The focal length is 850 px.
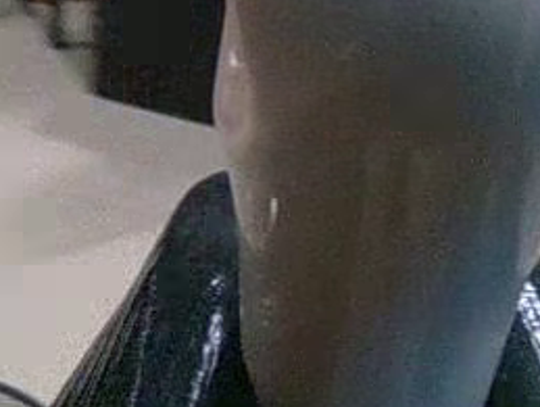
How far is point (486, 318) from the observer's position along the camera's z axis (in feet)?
0.184

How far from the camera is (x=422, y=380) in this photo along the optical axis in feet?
0.190

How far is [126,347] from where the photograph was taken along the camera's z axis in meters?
0.062

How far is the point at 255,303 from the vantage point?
6.0 centimetres

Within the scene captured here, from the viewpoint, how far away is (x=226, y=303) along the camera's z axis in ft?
0.209

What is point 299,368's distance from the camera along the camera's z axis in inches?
2.35
